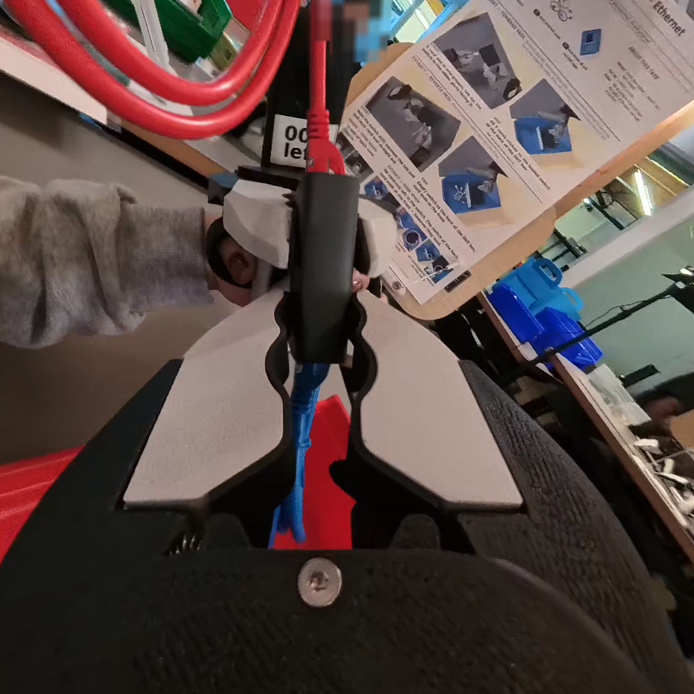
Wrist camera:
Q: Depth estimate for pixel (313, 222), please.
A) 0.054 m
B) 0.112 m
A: B) 0.112 m
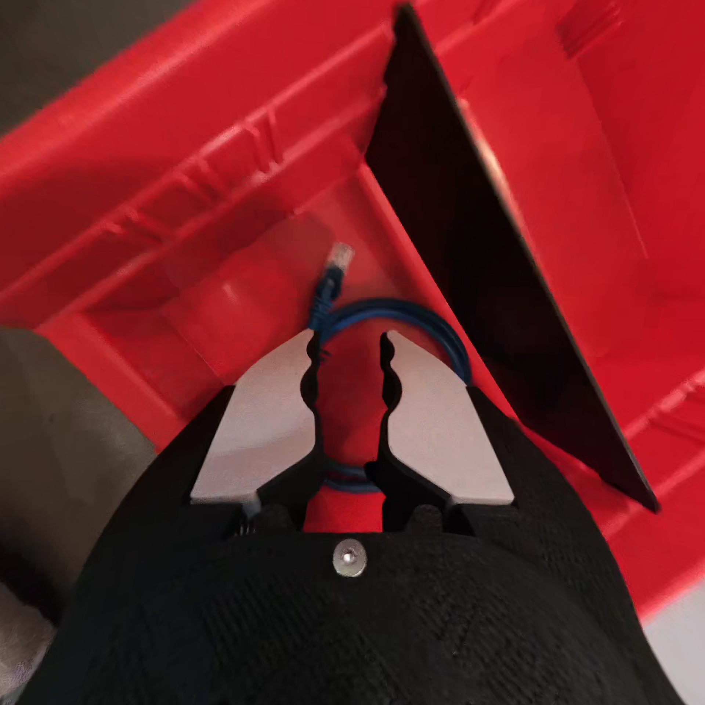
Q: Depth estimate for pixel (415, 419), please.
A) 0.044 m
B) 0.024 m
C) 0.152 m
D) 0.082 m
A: D) 0.082 m
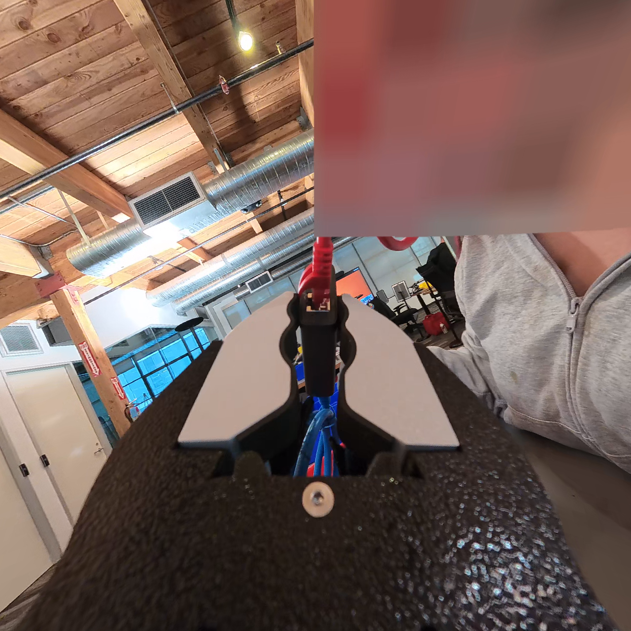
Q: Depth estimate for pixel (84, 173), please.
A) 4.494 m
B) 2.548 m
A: B) 2.548 m
